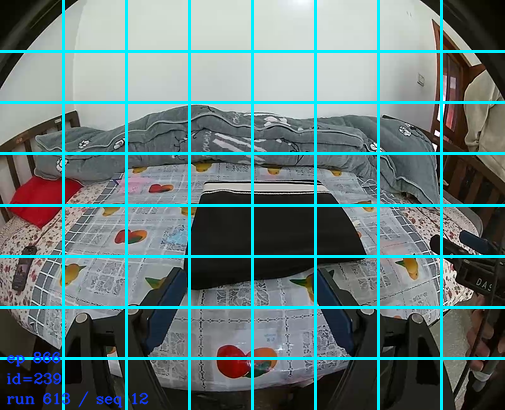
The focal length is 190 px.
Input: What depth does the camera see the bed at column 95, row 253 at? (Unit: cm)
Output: 31.9 cm.
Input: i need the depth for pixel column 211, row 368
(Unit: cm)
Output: 19.6 cm.
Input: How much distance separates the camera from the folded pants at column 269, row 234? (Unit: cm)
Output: 35.0 cm.
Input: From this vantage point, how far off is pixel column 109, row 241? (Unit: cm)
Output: 35.3 cm.
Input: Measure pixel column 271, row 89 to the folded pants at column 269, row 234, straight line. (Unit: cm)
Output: 78.2 cm.
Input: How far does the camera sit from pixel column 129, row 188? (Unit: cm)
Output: 55.3 cm.
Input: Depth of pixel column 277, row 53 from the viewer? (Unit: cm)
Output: 66.8 cm.
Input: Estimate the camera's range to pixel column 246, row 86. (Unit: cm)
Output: 76.6 cm.
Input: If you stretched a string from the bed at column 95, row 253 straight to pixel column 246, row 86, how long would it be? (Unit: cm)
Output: 88.9 cm.
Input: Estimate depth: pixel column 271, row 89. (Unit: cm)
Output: 77.9 cm.
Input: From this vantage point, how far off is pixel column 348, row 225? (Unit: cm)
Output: 37.4 cm.
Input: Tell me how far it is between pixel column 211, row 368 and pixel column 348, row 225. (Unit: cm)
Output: 36.4 cm.
